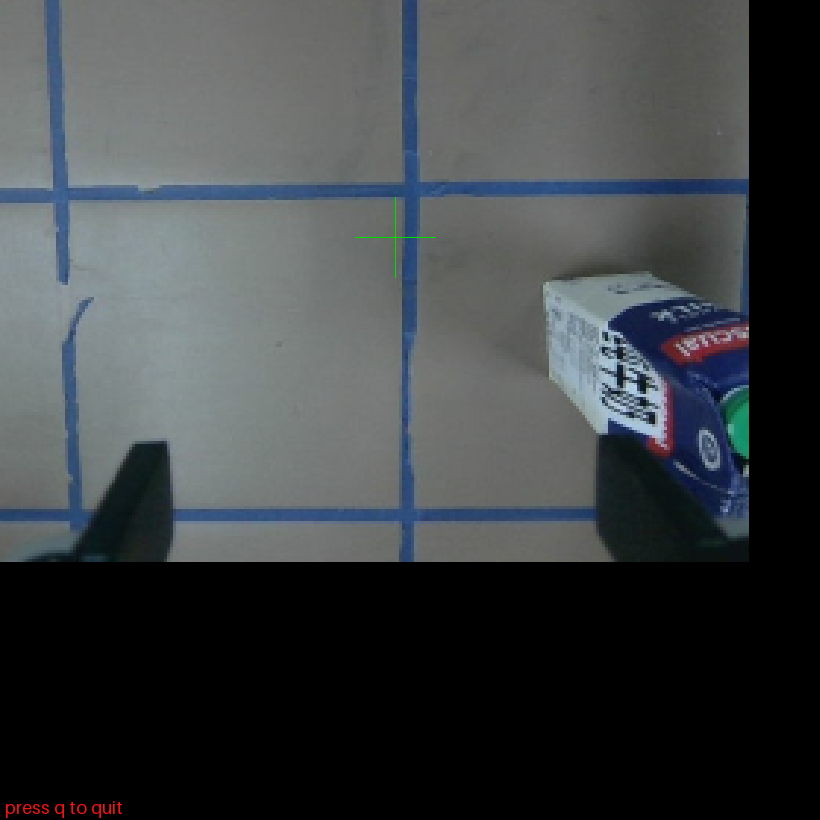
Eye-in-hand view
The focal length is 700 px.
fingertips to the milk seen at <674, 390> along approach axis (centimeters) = 17.4
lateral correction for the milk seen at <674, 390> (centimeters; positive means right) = 15.5
